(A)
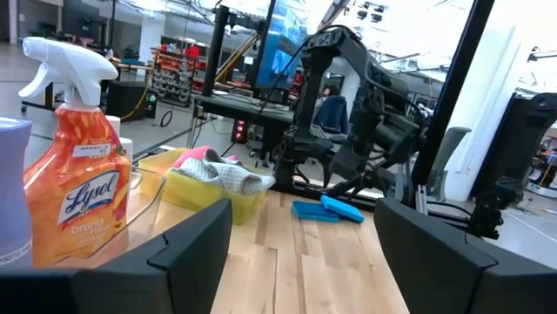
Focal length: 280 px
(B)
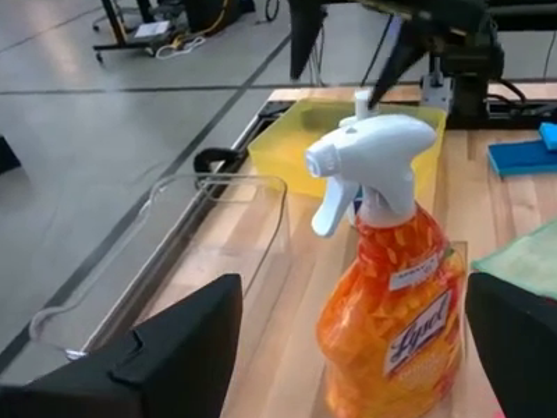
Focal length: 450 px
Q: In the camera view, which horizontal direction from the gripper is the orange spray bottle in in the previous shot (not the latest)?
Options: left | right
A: left
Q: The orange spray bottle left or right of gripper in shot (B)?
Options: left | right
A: right
